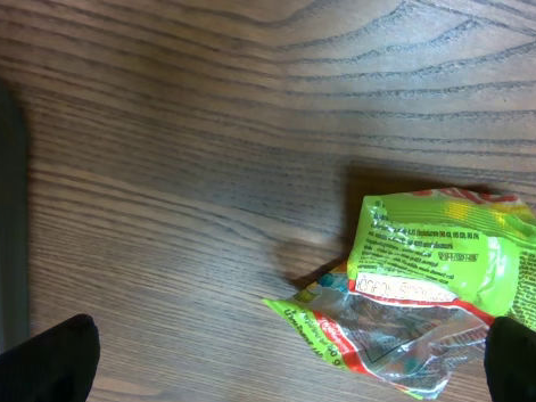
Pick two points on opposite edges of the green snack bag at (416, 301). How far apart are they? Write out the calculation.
Physical size ≈ 12.7 cm
Edges: (351, 370), (517, 198)
Size in pixels = √((517 − 351)² + (370 − 198)²) = 239 px
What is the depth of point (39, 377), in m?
0.07
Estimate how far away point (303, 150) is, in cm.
19.9
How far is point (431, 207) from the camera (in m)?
0.17
